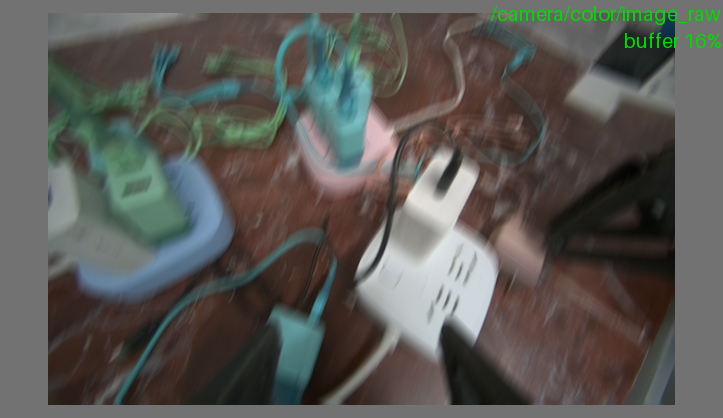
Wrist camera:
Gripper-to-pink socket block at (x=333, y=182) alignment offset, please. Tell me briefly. Translate 2.4 cm left and 1.3 cm up.
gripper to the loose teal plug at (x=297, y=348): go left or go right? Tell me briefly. Left, judging by the image.
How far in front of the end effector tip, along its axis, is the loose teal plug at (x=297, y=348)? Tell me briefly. Looks like 3.0 cm.
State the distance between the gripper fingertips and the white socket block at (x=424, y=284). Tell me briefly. approx 8.8 cm
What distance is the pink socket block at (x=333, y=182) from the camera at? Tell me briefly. 21.4 cm, roughly.
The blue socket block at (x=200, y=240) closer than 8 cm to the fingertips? no
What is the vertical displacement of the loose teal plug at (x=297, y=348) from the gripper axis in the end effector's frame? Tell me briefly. 5.5 cm down in the tool frame.
